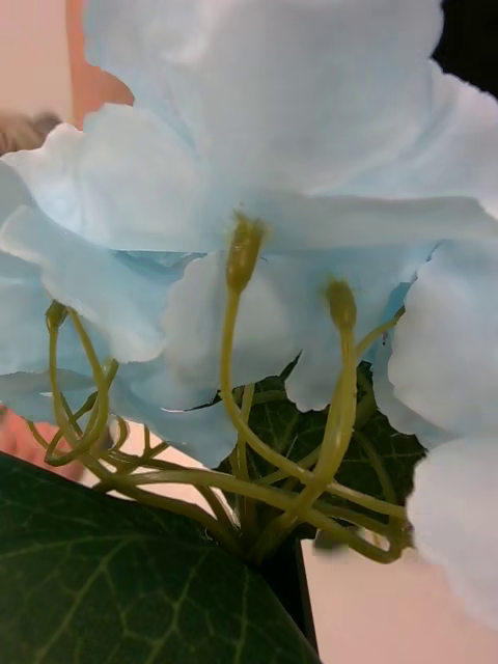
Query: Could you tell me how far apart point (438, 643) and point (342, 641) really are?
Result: About 6.2 centimetres.
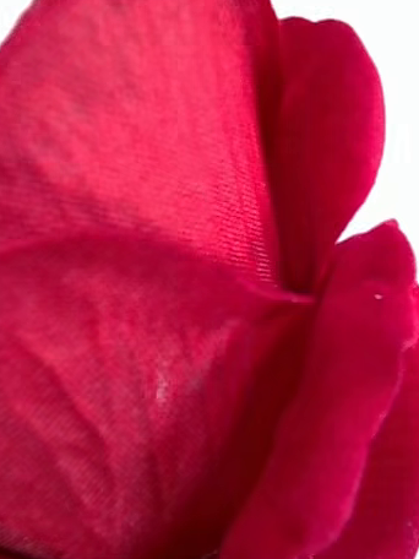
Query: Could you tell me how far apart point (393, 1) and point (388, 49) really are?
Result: About 3.6 centimetres.
